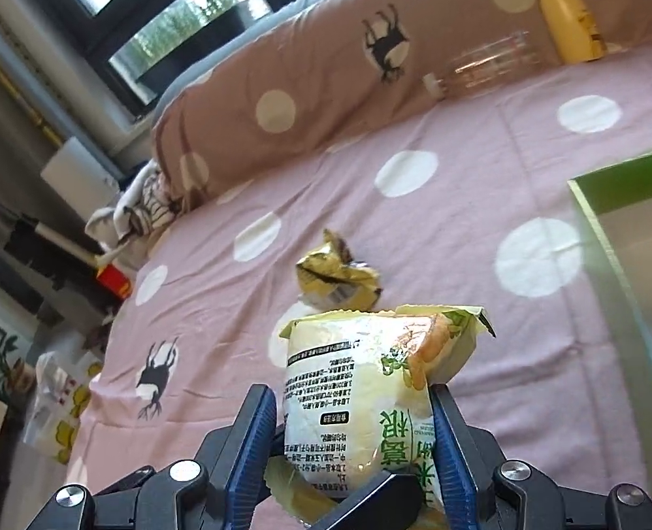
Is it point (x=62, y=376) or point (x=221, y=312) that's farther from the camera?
Point (x=62, y=376)

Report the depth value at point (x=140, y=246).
Approximately 72.6 centimeters

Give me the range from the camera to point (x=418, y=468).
Approximately 9.5 centimeters

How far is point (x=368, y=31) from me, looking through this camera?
Approximately 50.9 centimeters

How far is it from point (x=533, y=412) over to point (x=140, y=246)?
Approximately 72.4 centimeters

